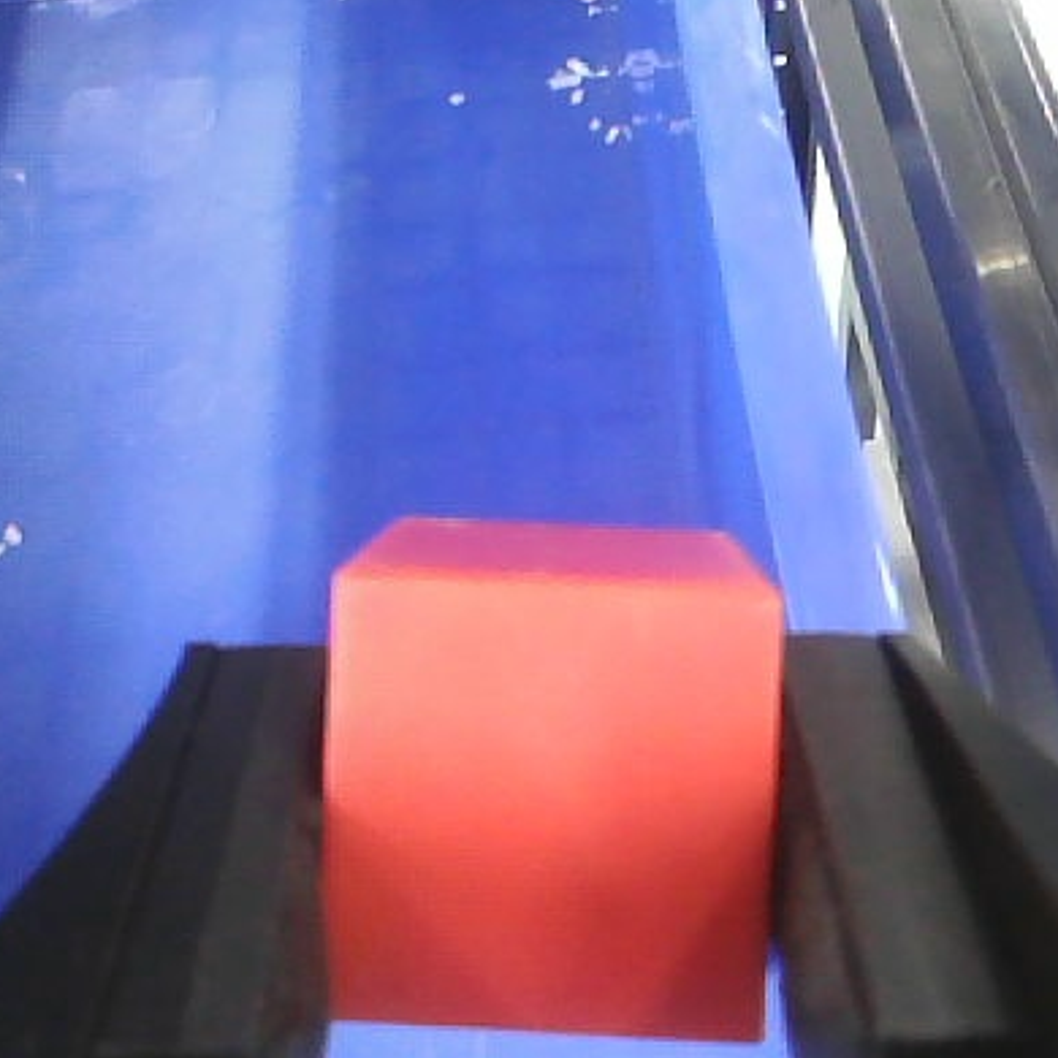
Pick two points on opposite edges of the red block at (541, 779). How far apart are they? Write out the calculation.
True span ≈ 3.3 cm
Edge pixels: (323, 769), (776, 791)
Span in pixels = √((776 − 323)² + (791 − 769)²) = 454 px
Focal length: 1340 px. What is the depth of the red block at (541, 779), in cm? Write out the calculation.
Depth = focal length × true span ÷ span in pixels = 1340 × 3.3 ÷ 454 = 9.7 cm
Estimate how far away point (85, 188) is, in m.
0.504
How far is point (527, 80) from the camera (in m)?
0.521
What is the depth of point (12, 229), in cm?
49.5
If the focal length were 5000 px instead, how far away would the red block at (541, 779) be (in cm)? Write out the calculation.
Depth = focal length × true span ÷ span in pixels = 5000 × 3.3 ÷ 454 = 36.3 cm
